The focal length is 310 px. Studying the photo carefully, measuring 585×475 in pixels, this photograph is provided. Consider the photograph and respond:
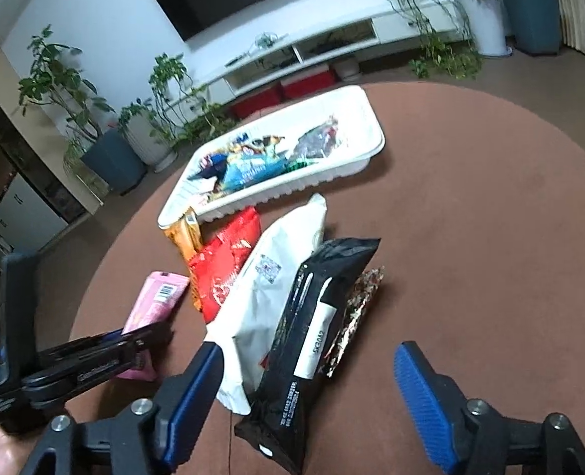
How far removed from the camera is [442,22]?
4.340 ft

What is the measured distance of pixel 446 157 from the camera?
0.886 feet

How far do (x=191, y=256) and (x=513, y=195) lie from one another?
0.299 m

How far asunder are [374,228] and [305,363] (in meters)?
0.137

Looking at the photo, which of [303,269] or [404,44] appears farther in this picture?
[404,44]

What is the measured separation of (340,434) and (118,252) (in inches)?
17.43

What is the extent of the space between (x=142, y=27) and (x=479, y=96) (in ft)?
7.745

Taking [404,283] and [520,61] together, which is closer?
[404,283]

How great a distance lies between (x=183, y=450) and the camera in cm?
6.2

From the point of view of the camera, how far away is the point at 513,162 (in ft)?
0.748

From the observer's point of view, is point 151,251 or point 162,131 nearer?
point 151,251

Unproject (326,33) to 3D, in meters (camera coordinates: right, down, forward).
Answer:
(0.195, -1.280, 1.582)

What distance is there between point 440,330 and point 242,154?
0.285m

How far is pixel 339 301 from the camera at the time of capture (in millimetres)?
166

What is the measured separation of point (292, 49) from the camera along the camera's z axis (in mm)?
1750

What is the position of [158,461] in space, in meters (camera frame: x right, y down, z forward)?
(-0.033, 0.053, 0.053)

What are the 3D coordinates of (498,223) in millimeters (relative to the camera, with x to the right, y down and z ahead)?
(159, -15, 198)

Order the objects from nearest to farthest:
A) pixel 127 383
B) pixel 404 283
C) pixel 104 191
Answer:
pixel 404 283 → pixel 127 383 → pixel 104 191

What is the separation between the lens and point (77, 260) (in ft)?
6.801

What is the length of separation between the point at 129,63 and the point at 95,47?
0.391 m

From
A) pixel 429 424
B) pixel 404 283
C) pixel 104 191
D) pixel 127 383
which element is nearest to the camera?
pixel 429 424

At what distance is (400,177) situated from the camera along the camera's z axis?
0.907 feet

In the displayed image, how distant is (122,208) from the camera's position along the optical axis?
7.108ft
